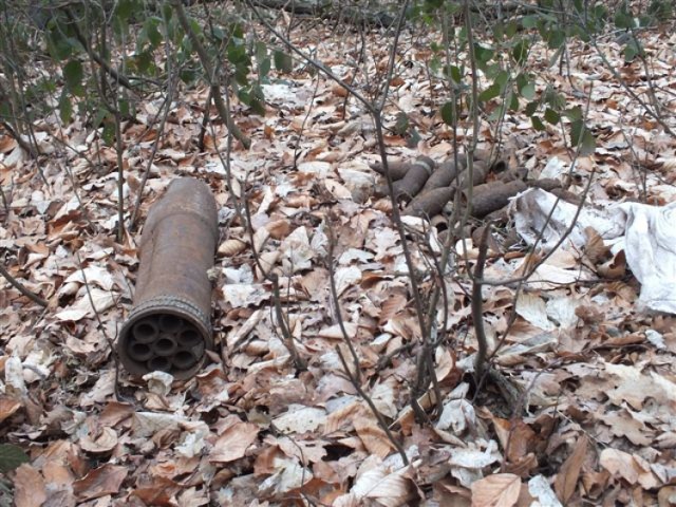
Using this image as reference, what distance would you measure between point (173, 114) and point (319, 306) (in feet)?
9.35

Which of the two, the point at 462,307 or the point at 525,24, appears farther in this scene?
the point at 525,24

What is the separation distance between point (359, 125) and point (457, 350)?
2634mm

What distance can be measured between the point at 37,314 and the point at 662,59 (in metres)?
5.48

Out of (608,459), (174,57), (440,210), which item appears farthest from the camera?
(174,57)

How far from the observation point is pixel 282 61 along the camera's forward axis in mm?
4492

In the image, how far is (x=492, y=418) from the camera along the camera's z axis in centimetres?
245

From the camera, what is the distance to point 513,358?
8.91ft

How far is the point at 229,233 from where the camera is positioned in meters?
3.90

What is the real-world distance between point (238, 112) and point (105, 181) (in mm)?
1257

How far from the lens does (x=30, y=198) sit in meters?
4.77

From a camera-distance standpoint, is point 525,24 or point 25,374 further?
point 525,24

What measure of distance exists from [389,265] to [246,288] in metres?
0.70

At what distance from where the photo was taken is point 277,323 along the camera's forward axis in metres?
3.17

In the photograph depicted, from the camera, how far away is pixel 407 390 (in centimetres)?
267

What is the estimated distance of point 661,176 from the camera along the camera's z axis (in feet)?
13.3

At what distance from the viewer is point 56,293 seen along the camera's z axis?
365cm

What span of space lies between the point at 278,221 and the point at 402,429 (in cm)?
168

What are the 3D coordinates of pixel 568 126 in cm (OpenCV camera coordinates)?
(158, -87, 487)

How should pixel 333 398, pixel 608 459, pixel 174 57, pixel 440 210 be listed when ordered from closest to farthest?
pixel 608 459 → pixel 333 398 → pixel 440 210 → pixel 174 57

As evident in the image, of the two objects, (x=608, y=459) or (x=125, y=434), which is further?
(x=125, y=434)

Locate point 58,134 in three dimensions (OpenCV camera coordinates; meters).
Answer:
(-2.20, -0.93, 5.60)

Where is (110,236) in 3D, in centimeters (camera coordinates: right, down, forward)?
(-131, -10, 409)
